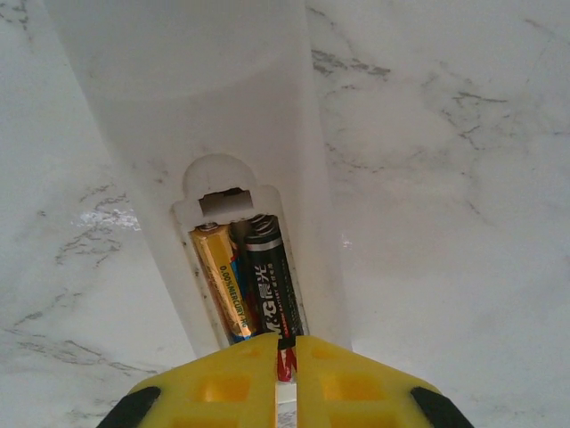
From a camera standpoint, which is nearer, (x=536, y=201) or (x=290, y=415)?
(x=536, y=201)

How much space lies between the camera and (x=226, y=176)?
3.26 inches

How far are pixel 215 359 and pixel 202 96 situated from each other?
0.057 metres

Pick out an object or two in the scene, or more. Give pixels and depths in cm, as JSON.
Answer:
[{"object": "remote control", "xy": [178, 108], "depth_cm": 7.6}]

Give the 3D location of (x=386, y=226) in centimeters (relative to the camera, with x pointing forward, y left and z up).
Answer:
(10.6, -3.1, -0.3)

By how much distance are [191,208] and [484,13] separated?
0.085 m

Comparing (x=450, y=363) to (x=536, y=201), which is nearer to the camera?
(x=536, y=201)

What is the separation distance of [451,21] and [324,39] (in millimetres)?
31

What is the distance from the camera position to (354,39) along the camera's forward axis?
0.280 feet

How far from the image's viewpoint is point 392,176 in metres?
0.100

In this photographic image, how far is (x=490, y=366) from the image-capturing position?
0.131 metres

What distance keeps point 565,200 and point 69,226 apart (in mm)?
149

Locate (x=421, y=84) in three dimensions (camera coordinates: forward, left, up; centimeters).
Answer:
(9.0, -3.5, 3.4)

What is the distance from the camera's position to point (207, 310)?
10.2 cm

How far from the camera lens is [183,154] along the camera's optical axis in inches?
3.14

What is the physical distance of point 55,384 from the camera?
0.437ft

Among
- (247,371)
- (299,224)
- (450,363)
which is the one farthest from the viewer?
(450,363)

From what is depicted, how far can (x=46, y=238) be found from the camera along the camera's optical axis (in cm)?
10.7
